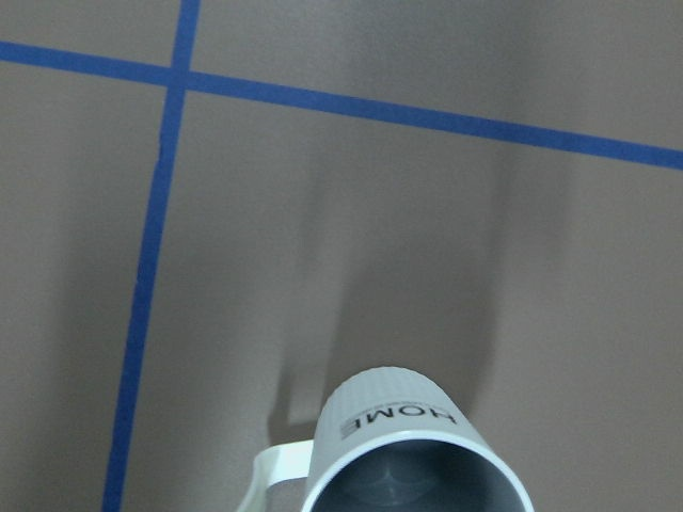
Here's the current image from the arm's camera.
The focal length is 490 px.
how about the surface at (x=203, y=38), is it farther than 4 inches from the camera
Yes
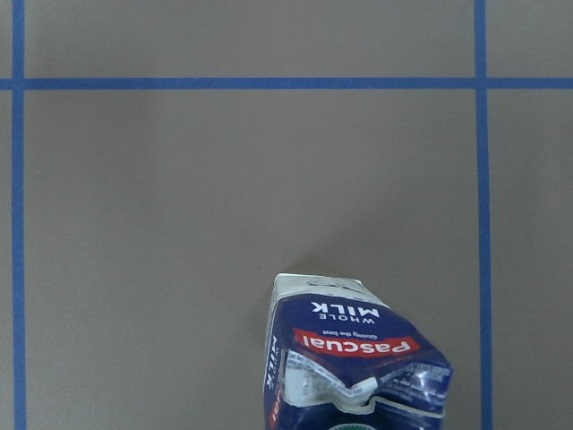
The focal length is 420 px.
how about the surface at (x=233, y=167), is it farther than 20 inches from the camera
No
